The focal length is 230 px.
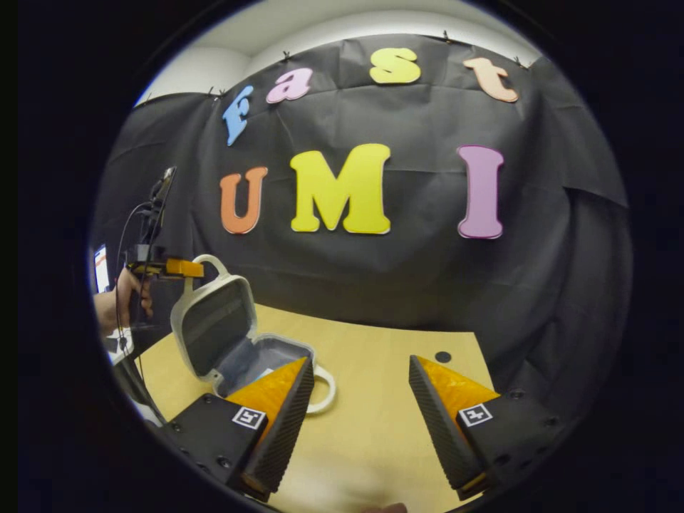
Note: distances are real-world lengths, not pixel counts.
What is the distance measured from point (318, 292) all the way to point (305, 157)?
0.57m

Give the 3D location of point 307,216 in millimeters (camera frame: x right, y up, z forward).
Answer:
(-125, 160, 781)

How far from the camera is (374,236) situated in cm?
69.9

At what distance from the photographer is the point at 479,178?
1.687 feet

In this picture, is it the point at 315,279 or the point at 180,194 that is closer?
the point at 315,279

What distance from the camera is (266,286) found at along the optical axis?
94.2 centimetres

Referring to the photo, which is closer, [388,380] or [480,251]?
[388,380]

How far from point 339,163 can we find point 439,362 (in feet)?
2.57

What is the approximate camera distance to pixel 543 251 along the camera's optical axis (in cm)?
52.4

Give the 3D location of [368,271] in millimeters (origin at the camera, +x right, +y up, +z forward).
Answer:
(87, -57, 725)

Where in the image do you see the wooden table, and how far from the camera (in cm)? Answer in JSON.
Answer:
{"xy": [388, 399], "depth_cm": 41.9}

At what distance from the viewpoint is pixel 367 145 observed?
645 mm

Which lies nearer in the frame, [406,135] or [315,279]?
[406,135]

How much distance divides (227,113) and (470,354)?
1696 mm

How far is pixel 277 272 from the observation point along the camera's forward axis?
89.3cm

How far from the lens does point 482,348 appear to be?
26.00 inches

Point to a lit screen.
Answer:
(99, 268)

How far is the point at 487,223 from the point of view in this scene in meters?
0.54

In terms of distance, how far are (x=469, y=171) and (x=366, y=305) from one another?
0.60 metres
